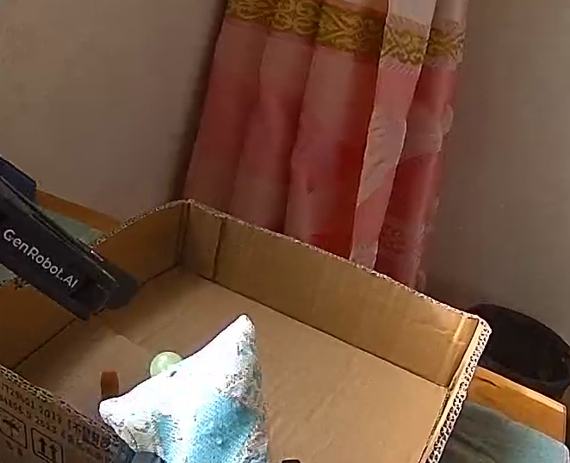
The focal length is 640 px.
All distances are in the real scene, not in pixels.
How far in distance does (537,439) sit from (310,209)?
536mm

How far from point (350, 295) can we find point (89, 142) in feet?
1.351

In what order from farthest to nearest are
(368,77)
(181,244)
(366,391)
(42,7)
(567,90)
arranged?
(567,90)
(368,77)
(42,7)
(181,244)
(366,391)

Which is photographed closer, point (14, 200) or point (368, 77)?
point (14, 200)

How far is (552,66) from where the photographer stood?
43.17 inches

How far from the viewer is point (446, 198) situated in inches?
49.05

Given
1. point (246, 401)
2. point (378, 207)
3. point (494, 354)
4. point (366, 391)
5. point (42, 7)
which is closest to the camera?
point (246, 401)

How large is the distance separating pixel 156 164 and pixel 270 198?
0.558 ft

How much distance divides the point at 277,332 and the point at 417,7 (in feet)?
1.868

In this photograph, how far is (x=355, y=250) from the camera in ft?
3.112

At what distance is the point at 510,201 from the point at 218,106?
61.5cm

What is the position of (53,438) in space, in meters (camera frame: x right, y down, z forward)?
(-0.108, 0.095, 0.274)

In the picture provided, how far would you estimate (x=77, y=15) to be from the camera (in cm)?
62.1

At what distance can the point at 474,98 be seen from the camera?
1.168 meters

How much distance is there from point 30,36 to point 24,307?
1.080 ft

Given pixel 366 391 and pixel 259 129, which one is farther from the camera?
pixel 259 129

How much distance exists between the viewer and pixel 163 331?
435 millimetres

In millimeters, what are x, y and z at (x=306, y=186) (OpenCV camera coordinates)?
(31, -64, 912)

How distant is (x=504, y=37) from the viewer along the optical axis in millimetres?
1113

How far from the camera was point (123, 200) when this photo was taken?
33.62 inches

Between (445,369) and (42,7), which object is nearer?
(445,369)

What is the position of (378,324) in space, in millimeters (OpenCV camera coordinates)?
(69, 67, 463)

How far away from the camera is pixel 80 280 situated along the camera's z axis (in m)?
0.234
